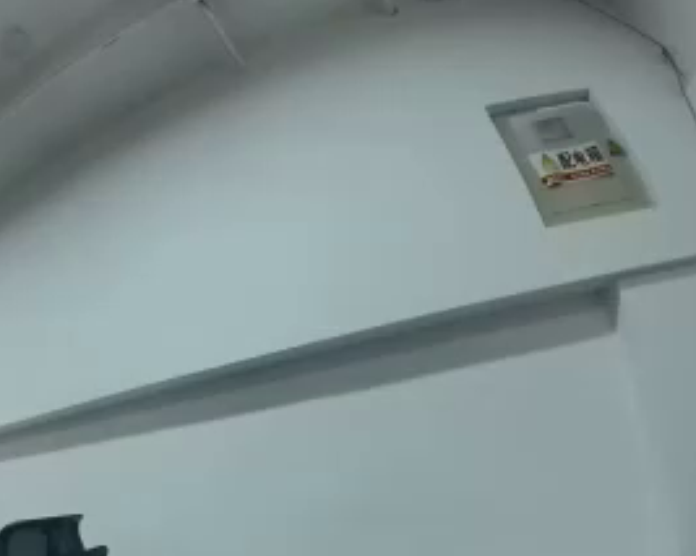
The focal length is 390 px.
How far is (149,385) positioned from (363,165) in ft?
3.82

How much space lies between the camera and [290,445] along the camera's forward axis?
1279 mm

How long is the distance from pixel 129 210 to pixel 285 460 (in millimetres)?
1373

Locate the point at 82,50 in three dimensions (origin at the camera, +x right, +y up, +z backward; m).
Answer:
(-1.222, 1.232, -1.674)

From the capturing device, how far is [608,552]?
3.245 ft

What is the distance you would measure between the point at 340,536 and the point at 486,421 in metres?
0.61

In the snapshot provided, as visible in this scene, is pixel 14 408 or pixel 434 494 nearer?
pixel 434 494

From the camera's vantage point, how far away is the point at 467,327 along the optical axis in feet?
4.52

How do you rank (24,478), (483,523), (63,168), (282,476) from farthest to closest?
(63,168), (24,478), (282,476), (483,523)

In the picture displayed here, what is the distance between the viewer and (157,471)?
130.6cm

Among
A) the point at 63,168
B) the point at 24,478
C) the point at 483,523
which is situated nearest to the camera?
the point at 483,523

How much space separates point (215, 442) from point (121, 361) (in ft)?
1.71

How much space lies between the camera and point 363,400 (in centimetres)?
131.4

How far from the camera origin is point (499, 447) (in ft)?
3.89

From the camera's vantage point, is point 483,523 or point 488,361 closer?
point 483,523

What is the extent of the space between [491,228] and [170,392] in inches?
53.13

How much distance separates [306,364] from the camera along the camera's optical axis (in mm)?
1407

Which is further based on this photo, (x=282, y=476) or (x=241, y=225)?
(x=241, y=225)

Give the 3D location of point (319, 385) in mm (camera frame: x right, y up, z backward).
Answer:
(-95, -374, -1364)

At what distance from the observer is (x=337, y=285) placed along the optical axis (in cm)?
135.7

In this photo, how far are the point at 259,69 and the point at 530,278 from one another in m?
1.59

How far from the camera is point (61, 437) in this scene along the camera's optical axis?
145.1 cm

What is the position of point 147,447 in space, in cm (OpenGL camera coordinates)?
(-81.7, -67.1, -135.9)
